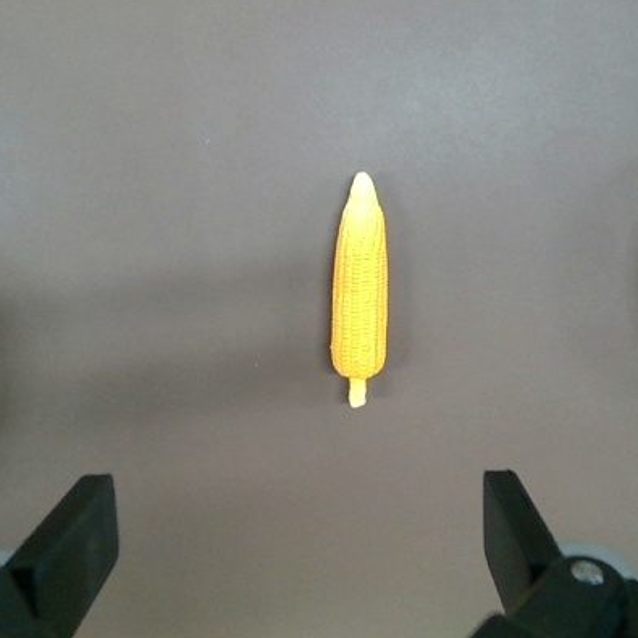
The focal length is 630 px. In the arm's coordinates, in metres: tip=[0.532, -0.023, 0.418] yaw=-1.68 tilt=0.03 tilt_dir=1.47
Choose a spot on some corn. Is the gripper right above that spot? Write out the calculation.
Corn: pixel (359, 278)
Spot straight below the gripper: (338, 269)
Gap right in the image ≈ 0.018 m
Gap up in the image ≈ -0.007 m
Image right, in the arm's axes = (cos(yaw), sin(yaw)) = (cos(-1.68), sin(-1.68)) = (-0.109, -0.994)
Image up, in the arm's axes = (-sin(yaw), cos(yaw)) = (0.994, -0.109)
Move = gap right × image right + gap up × image up = 0.018 × (-0.109, -0.994) + (-0.007) × (0.994, -0.109) = (-0.009, -0.017) m
Goal = tip + move = (0.532, -0.023) + (-0.009, -0.017) = (0.523, -0.040) m
Distance to move = √((-0.009)² + (-0.017)²) = 0.019 m
Lined up (within 0.02 m)? 0.019 < 0.02, so yes
